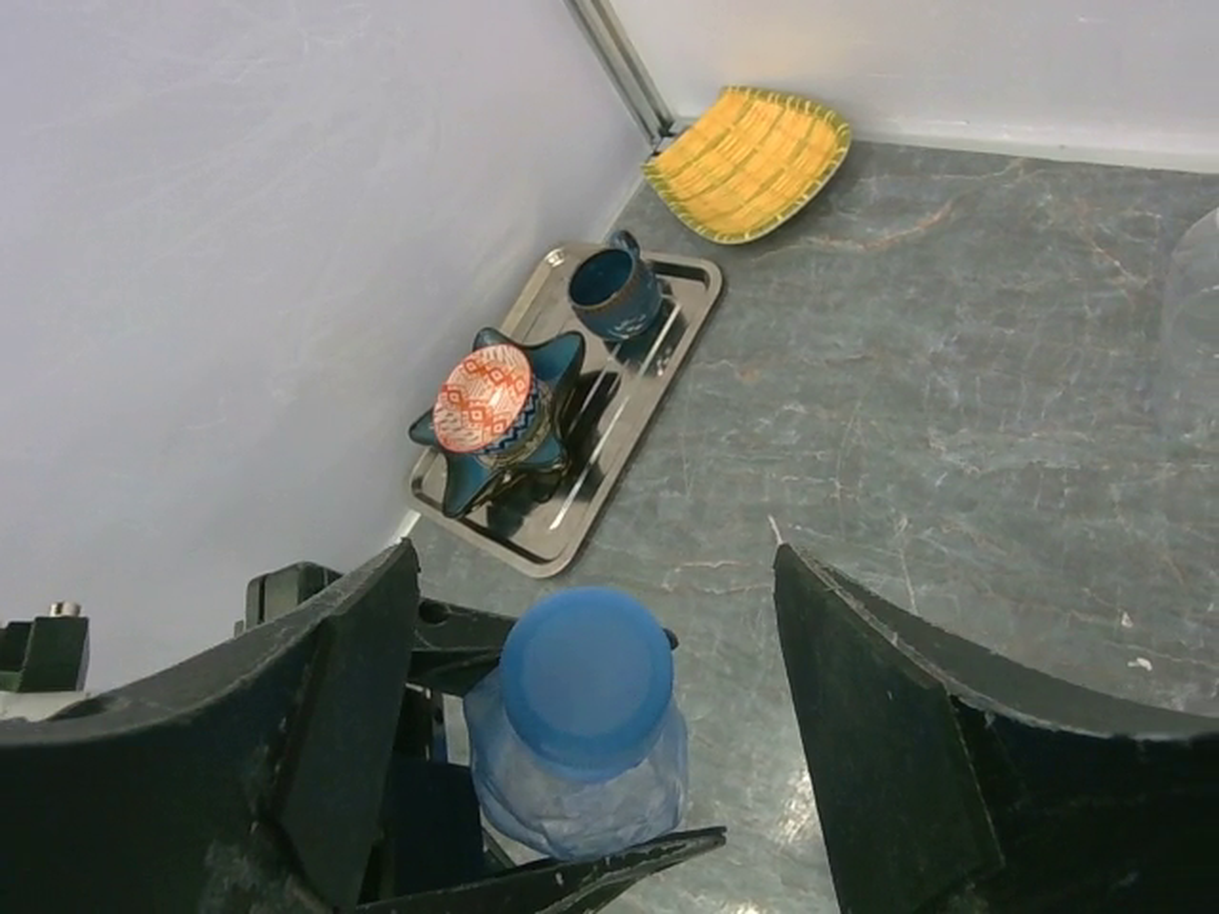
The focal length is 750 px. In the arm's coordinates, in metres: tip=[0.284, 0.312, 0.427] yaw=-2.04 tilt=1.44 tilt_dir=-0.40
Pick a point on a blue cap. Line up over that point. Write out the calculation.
Blue cap: at (585, 665)
Where the gripper would land: (929, 799)
Gap right in the image ≈ -0.005 m
Gap up in the image ≈ -0.019 m (measured in the arm's xy plane; from this camera angle, the point appears above the landing spot)
Image right, in the arm's axes = (cos(yaw), sin(yaw)) = (cos(-2.04), sin(-2.04)) = (-0.452, -0.892)
Image up, in the arm's axes = (-sin(yaw), cos(yaw)) = (0.892, -0.452)
Move = gap right × image right + gap up × image up = -0.005 × (-0.452, -0.892) + (-0.019) × (0.892, -0.452) = (-0.015, 0.013) m
New position = tip + move = (0.284, 0.312) + (-0.015, 0.013) = (0.269, 0.325) m
Length of the move = √((-0.015)² + 0.013²) = 0.01985 m
Already lined up (within 0.02 m)? 0.01985 < 0.02, so yes
